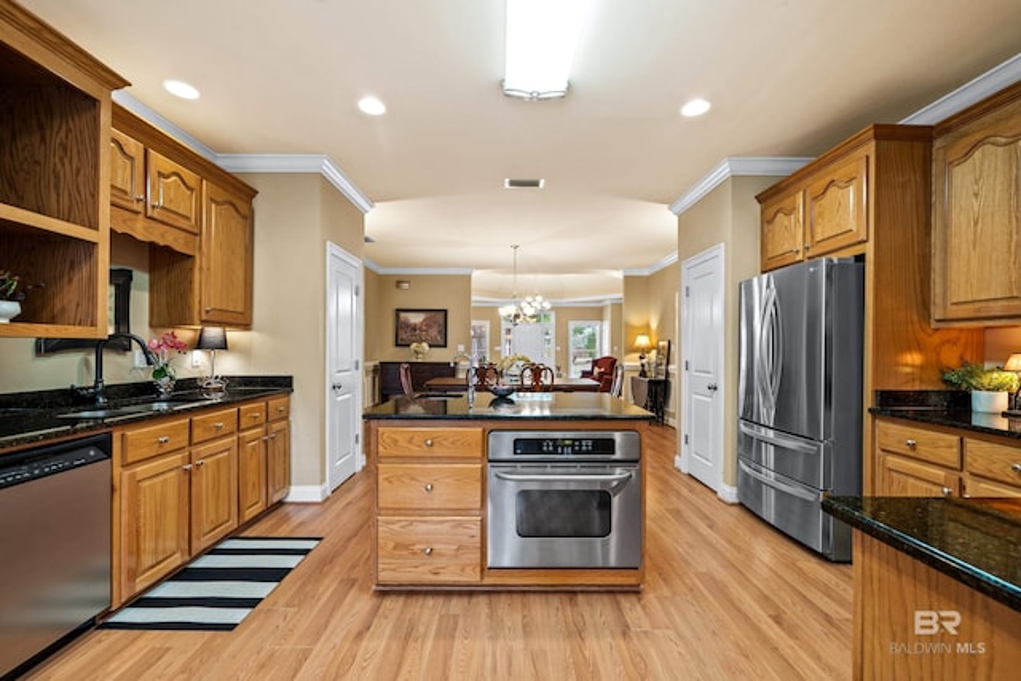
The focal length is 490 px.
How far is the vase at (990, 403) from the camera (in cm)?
252.7
